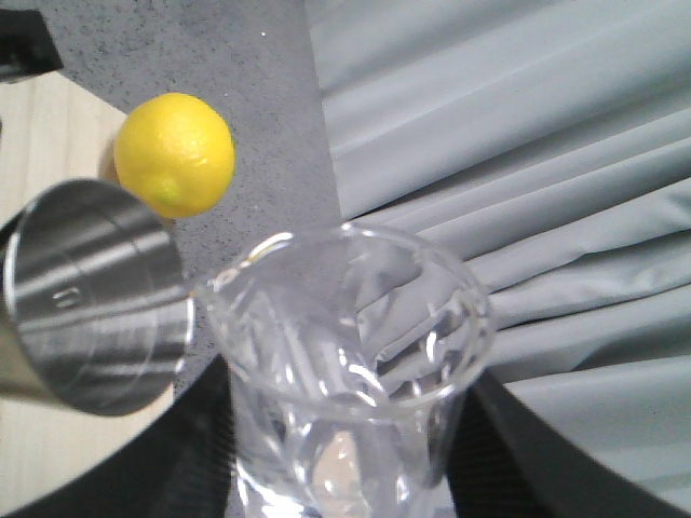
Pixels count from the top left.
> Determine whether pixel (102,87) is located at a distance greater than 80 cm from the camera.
No
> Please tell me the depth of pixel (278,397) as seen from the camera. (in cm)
8.0
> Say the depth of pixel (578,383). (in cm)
50.0
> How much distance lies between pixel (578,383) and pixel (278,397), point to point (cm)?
48.8
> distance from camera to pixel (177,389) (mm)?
332
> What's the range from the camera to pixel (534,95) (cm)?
59.0
